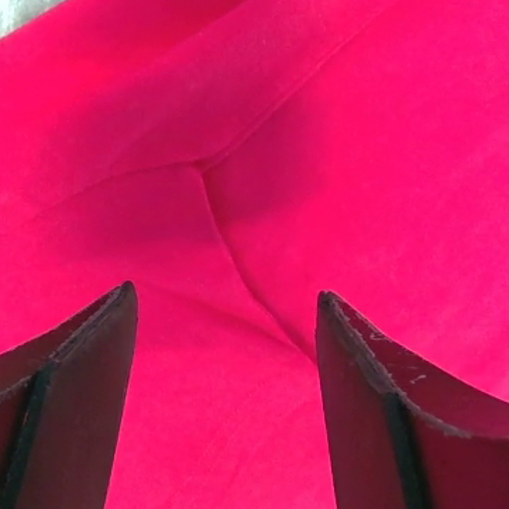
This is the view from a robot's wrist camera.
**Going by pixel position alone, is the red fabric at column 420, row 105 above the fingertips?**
yes

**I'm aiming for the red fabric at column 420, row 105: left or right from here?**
right

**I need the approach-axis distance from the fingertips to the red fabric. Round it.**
0.09 m

